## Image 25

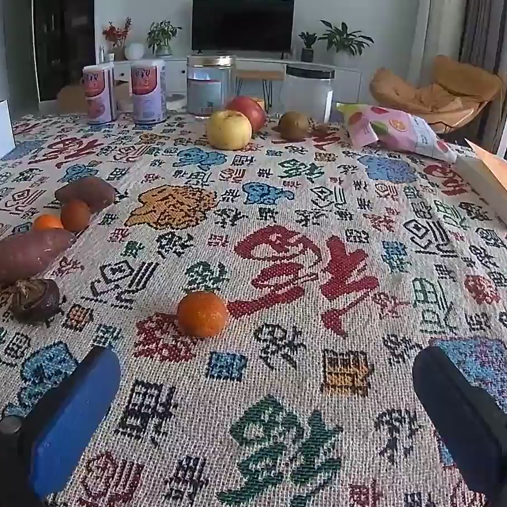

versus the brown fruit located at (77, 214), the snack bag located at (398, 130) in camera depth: farther
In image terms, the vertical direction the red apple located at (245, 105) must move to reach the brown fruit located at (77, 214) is down.
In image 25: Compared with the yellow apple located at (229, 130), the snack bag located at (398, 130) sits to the right in the photo.
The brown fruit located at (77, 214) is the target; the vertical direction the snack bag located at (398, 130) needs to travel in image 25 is down.
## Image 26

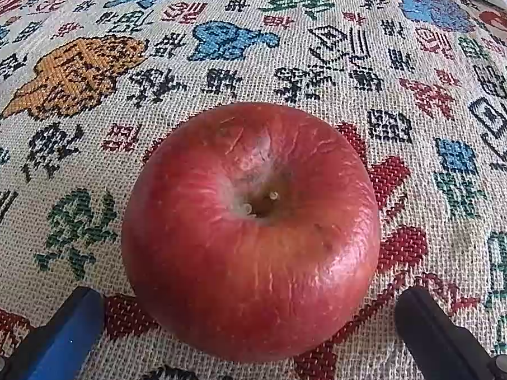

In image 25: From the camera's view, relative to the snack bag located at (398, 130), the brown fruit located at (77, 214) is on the left.
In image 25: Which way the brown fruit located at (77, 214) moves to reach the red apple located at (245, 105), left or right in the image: right.
